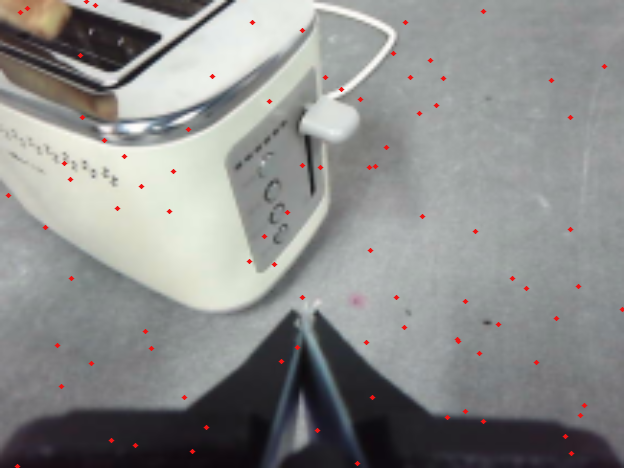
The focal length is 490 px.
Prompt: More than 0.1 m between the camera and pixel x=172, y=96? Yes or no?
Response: yes

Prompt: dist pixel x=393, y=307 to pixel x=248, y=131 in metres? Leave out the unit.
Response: 0.174

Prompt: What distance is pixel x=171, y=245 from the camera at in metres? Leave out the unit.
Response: 0.267

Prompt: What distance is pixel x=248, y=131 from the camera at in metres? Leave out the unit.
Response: 0.240

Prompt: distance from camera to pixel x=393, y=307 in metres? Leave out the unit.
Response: 0.348

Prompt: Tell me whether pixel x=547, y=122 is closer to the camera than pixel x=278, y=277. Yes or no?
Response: no

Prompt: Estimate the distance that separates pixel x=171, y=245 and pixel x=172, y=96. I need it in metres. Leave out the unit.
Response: 0.086

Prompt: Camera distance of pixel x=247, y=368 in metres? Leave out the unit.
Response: 0.095

